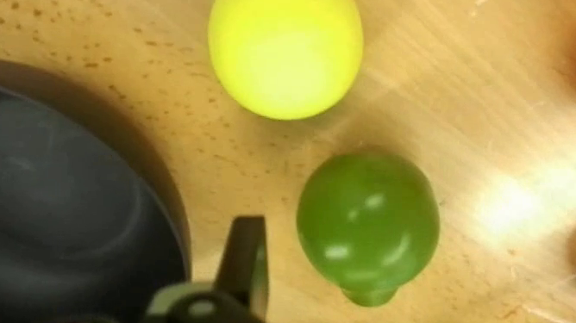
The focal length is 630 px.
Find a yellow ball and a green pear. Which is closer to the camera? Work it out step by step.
Yellow ball: pixel (287, 39), depth ≈ 20.5 cm
Green pear: pixel (368, 226), depth ≈ 25.4 cm
Comparison: 20.5 < 25.4
Closer to the camera: yellow ball
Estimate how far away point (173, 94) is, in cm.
28.5
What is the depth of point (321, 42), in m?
0.21
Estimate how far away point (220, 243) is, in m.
0.33
